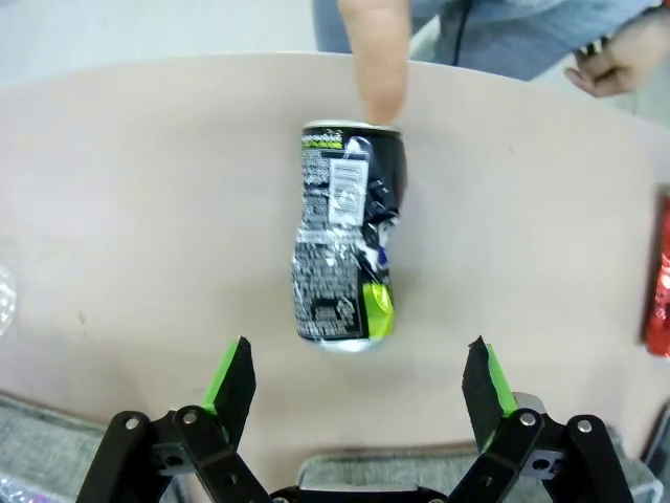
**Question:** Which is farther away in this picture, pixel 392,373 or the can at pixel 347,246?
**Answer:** pixel 392,373

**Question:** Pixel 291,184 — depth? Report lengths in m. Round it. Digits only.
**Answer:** 0.21

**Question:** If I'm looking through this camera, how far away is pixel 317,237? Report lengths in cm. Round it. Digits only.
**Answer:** 18

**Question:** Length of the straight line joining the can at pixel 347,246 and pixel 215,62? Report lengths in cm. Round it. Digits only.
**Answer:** 14

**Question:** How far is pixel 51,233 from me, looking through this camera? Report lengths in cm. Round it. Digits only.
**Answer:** 21

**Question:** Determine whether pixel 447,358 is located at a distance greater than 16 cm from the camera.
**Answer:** Yes

